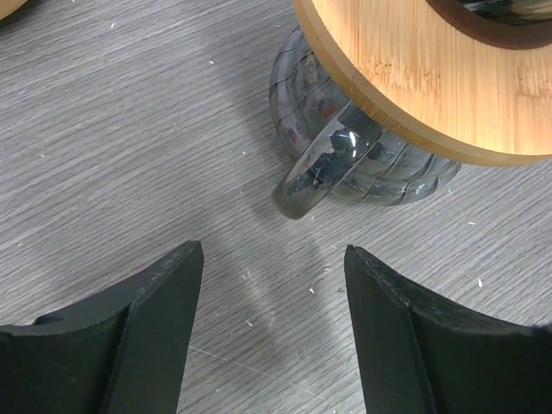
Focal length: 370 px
Need depth of the surface at column 14, row 355 from the camera. Use cm. Round it. Return JSON.

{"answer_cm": 5}

Who's farther from the camera here, the surface at column 439, row 203 or the surface at column 233, row 338? Return JSON.

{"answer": "surface at column 439, row 203"}

Estimate the real-world distance between the surface at column 143, row 266 and the surface at column 60, row 166. Use cm. Round it. Return JSON.

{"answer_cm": 6}

Depth of the surface at column 60, row 166 minus depth of the surface at column 498, row 76 (cm)? Round it. Return JSON.

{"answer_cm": 8}

Judging from the image, how far is the surface at column 422, row 90 from the surface at column 233, row 338 (cm)? Round it. Return JSON.

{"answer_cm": 14}

Check: the surface at column 143, row 266 nearer than 7 cm to camera? Return JSON.

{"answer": false}

what depth is the surface at column 422, row 90 at
Use cm. Round it. Return JSON.

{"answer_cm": 9}

